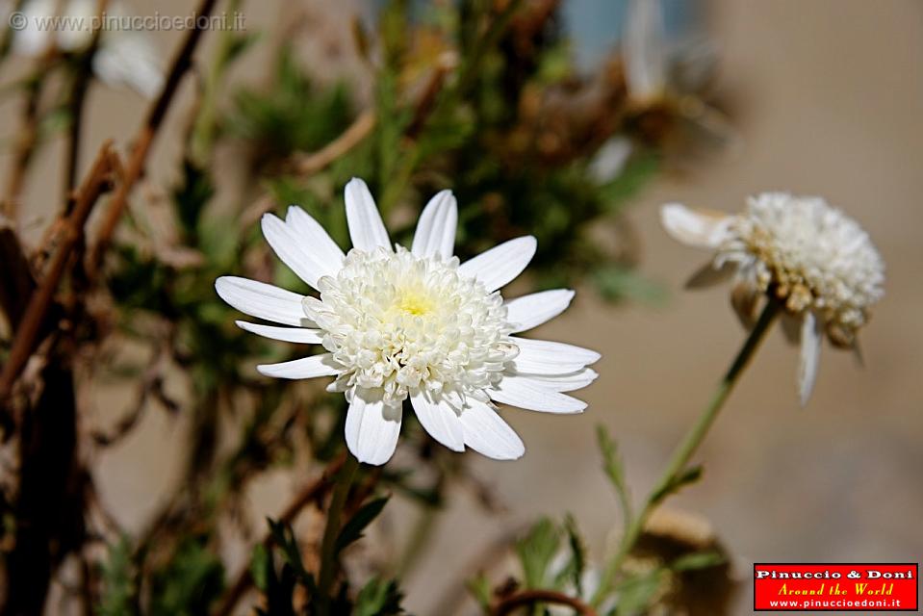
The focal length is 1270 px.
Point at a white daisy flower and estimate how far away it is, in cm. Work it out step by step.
Pixel: (414, 329)
Opposite edges: (223, 277), (584, 404)
Apparent span = sqrt((584 - 223)^2 + (404 - 277)^2) = 383 px
True span: about 4.0 cm
Distance = focal length * true span / apparent span = 1270 * 4.0 / 383 = 13.3 cm
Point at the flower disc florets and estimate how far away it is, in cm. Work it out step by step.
Pixel: (411, 327)
Opposite edges: (305, 298), (515, 356)
Apparent span = sqrt((515 - 305)^2 + (356 - 298)^2) = 218 px
True span: about 2.3 cm
Distance = focal length * true span / apparent span = 1270 * 2.3 / 218 = 13.4 cm
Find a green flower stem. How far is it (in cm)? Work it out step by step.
Pixel: (687, 449)
Opposite edges: (592, 603), (774, 302)
Apparent span = sqrt((774 - 592)^2 + (603 - 302)^2) = 352 px
True span: about 4.3 cm
Distance = focal length * true span / apparent span = 1270 * 4.3 / 352 = 15.5 cm
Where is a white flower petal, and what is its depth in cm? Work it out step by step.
Pixel: (263, 300)
Opposite edges: (215, 283), (314, 323)
Apparent span = sqrt((314 - 215)^2 + (323 - 283)^2) = 107 px
True span: about 1.1 cm
Distance = focal length * true span / apparent span = 1270 * 1.1 / 107 = 13.1 cm
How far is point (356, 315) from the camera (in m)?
0.13
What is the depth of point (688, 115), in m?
0.23
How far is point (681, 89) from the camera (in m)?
0.23
